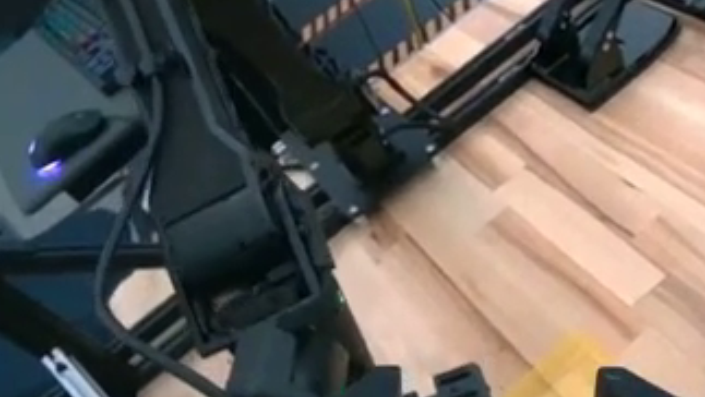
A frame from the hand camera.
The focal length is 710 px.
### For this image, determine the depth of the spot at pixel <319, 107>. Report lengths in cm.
70.6 centimeters

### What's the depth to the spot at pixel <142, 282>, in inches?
35.9 inches

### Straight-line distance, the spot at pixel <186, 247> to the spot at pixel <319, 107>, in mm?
346 millimeters

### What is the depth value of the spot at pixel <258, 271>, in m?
0.384 meters

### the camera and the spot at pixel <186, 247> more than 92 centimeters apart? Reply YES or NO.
NO

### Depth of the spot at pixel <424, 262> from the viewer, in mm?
711 millimeters

